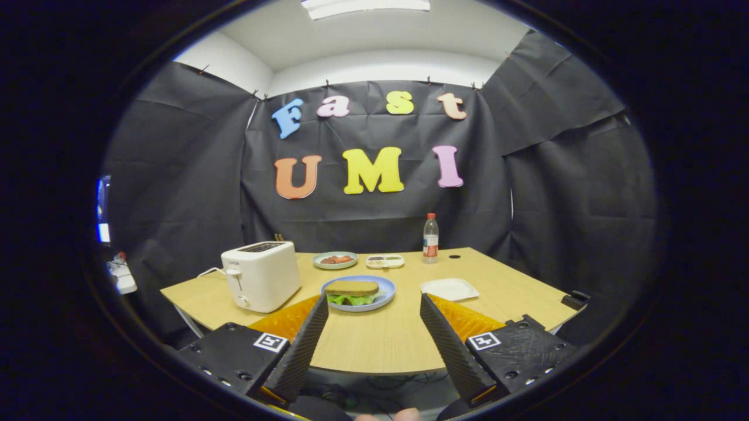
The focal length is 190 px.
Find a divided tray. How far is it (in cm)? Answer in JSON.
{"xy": [384, 260], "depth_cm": 78.3}
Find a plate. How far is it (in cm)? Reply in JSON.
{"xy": [383, 296], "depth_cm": 43.9}
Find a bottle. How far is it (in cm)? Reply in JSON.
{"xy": [430, 238], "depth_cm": 72.6}
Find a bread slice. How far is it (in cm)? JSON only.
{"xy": [352, 287], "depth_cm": 44.3}
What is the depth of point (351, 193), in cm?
110.6
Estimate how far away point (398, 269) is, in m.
0.690
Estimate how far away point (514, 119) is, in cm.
74.3
